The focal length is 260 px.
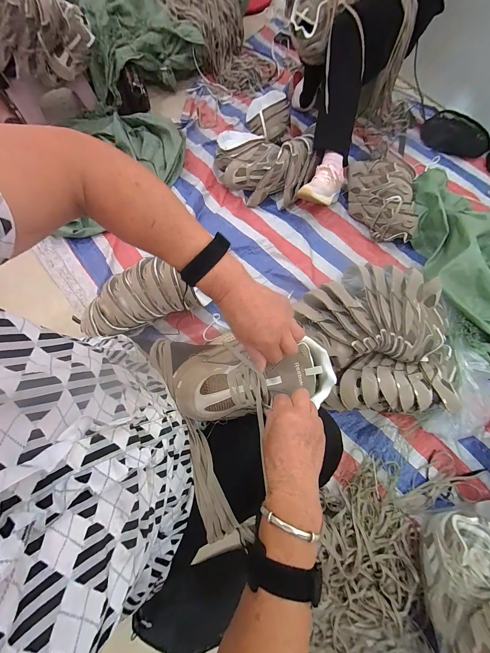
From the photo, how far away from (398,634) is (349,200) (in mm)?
1249

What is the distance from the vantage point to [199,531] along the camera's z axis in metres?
0.696

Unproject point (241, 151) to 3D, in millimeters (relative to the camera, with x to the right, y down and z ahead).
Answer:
(-14, -643, 952)

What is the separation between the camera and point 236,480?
0.407 meters

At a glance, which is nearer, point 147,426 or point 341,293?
point 147,426

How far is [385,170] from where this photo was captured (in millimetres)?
920

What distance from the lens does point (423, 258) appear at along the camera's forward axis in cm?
96.9

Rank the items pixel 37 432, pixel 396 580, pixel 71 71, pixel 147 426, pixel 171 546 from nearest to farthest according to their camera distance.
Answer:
pixel 37 432 < pixel 147 426 < pixel 171 546 < pixel 396 580 < pixel 71 71

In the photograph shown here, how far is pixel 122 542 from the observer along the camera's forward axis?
209 millimetres

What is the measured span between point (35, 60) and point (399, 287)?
1.344 metres

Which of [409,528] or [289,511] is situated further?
[409,528]

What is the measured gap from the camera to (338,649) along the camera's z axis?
1.980 feet

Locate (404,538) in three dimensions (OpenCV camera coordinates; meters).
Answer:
(0.406, 0.539, 0.660)

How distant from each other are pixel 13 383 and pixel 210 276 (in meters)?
0.192

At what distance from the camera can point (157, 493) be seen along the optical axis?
0.873ft

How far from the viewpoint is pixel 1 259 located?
0.214 meters

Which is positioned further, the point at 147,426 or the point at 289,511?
the point at 147,426

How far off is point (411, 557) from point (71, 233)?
1.404 meters

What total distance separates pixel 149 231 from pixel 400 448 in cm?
85.2

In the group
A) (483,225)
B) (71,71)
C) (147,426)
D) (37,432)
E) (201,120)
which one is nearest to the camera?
(37,432)

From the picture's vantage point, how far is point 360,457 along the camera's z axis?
0.724m

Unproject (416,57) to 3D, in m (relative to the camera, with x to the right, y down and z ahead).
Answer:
(0.809, -1.265, 1.221)

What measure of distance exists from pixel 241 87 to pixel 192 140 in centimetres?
38.5
